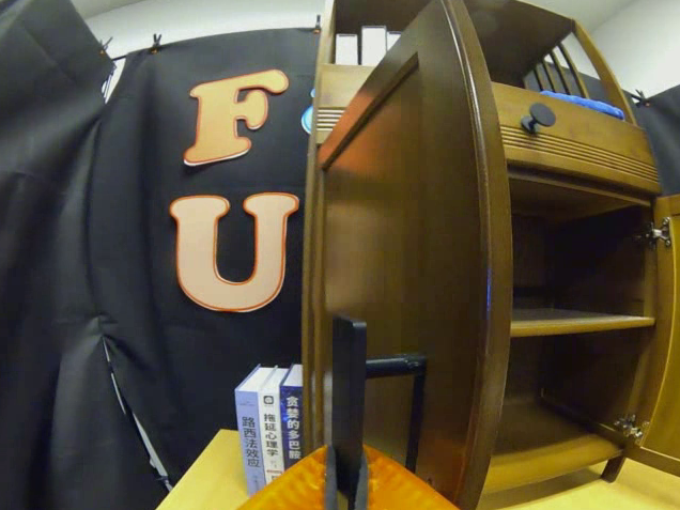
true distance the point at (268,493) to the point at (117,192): 94.1 cm
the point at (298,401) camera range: 45.2 cm
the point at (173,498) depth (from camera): 37.9 cm
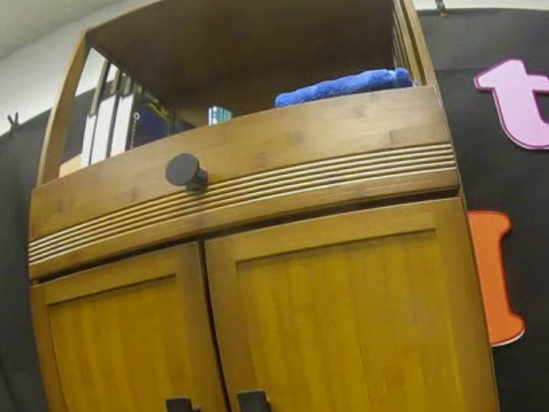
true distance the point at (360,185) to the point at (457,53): 82.9 cm
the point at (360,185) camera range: 44.7 cm
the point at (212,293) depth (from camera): 45.5 cm
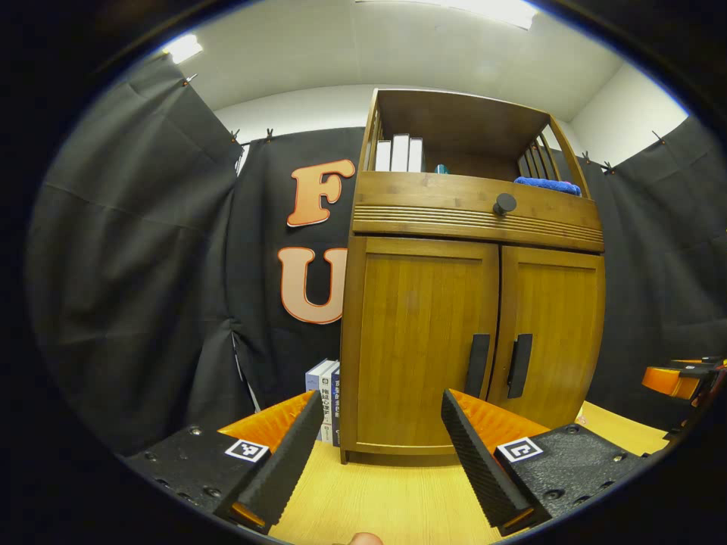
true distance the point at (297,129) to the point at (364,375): 127.3 cm
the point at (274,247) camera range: 93.2 cm
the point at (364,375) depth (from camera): 40.2 cm
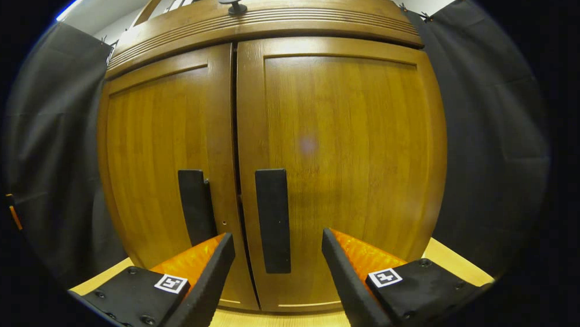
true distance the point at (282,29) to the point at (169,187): 28.1 cm
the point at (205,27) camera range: 18.0 cm
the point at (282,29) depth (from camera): 17.8 cm
